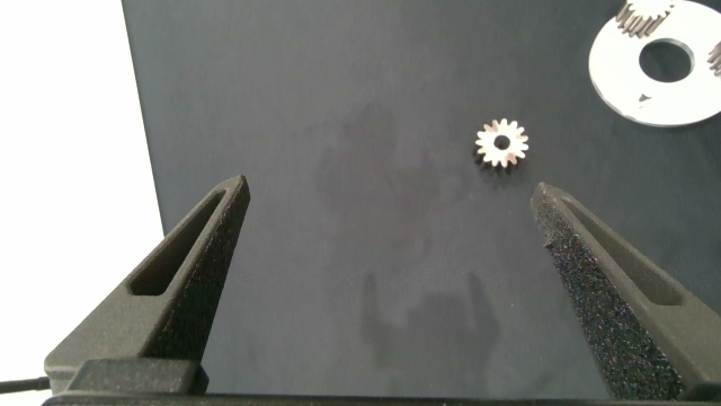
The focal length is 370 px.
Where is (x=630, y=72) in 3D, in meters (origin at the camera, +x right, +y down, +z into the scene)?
(0.281, -0.135, 0.377)

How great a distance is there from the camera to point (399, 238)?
392 mm

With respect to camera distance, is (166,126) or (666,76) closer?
(666,76)

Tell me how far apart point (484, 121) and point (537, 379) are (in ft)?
0.868

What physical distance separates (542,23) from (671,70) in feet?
0.455

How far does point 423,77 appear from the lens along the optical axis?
42.5 cm

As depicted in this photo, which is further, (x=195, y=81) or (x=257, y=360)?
(x=195, y=81)

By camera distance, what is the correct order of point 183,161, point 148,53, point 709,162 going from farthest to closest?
point 148,53 → point 183,161 → point 709,162

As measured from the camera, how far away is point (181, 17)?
1.660ft

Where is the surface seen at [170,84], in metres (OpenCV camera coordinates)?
(-0.254, -0.159, 0.487)

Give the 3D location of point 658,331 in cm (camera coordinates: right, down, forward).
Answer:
(5.9, 2.5, 7.1)

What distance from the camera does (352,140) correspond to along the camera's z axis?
1.394ft

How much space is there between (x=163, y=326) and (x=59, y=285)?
51.7 centimetres

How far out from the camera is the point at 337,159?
0.423 m

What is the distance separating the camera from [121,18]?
1.727 ft

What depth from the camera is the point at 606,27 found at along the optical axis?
15.39 inches

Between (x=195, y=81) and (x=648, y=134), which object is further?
(x=195, y=81)

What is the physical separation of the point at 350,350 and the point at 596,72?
391mm

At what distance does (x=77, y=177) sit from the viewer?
18.94 inches

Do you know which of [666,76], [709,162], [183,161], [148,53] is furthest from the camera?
[148,53]

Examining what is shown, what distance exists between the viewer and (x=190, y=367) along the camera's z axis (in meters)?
0.064

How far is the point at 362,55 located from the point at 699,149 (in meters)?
0.365

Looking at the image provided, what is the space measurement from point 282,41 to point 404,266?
1.062 feet
